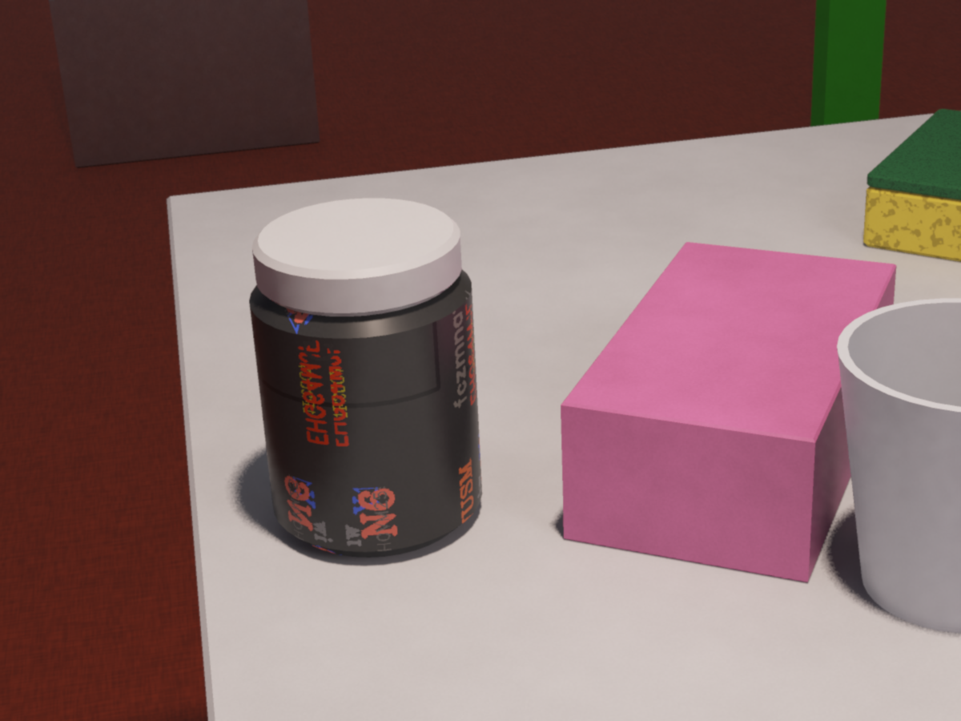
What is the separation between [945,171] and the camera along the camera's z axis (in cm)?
72.8

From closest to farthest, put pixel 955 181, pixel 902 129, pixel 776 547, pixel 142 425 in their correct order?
pixel 776 547
pixel 955 181
pixel 902 129
pixel 142 425

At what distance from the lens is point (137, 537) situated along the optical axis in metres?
1.759

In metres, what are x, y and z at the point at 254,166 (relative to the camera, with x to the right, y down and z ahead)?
(-0.396, -0.340, 2.855)

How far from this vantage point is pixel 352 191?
33.09 inches

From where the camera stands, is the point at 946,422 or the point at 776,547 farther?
the point at 776,547

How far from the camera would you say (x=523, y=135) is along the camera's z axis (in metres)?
2.941

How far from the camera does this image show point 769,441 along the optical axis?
486 mm

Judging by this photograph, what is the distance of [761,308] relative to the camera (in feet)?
1.857

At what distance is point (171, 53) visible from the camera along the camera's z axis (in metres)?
2.832

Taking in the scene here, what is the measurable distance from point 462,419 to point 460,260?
0.051m

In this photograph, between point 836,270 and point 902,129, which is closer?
point 836,270

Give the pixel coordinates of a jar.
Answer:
(367, 375)

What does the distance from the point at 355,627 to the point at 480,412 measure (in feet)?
0.463

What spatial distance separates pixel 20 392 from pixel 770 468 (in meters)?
1.738

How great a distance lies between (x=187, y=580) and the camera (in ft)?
5.506

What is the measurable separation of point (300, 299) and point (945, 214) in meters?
0.347

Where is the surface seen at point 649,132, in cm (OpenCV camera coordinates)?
(30.3, -40.9, 292.6)
